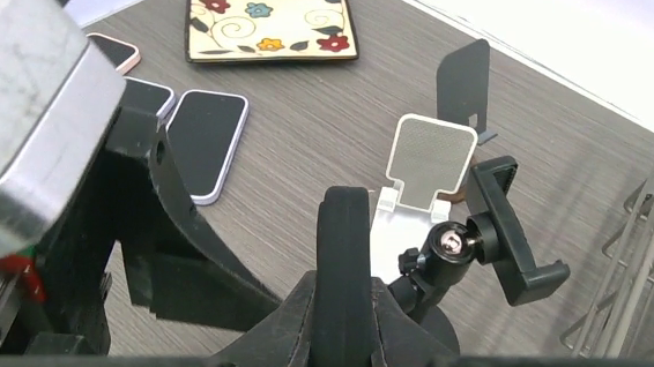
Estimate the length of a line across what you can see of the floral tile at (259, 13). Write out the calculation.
Real span ≈ 20.8 cm
Edge pixels: (188, 13), (349, 13)
Apparent span = 349 - 188 = 161 px
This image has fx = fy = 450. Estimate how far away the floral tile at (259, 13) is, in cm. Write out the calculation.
Depth = focal length * real span / apparent span = 450 * 20.8 / 161 = 58.1 cm
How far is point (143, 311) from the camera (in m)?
0.376
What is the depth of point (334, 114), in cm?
52.4
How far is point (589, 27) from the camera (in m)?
0.578
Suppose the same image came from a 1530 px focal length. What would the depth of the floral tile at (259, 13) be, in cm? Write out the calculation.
Depth = focal length * real span / apparent span = 1530 * 20.8 / 161 = 197.7 cm
